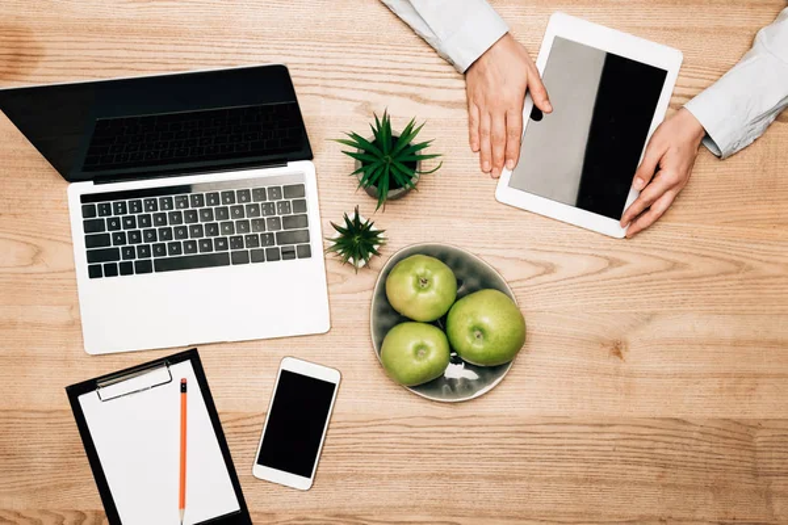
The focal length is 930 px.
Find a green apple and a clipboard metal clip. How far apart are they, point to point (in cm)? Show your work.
Green apple: pixel (486, 328), depth ~ 107.0 cm
Clipboard metal clip: pixel (134, 381), depth ~ 113.9 cm
Difference across the image ~ 43.0 cm
Depth difference = 113.9 - 107.0 = 6.9 cm
Distance = sqrt(difference across the image**2 + depth difference**2) = sqrt(43.0**2 + 6.9**2) = 43.6 cm
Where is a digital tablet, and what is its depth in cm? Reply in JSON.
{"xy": [590, 124], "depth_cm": 114.7}
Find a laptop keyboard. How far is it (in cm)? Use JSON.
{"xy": [195, 226], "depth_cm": 113.5}
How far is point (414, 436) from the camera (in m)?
1.147
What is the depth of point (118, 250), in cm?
113.7
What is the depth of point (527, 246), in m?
1.158
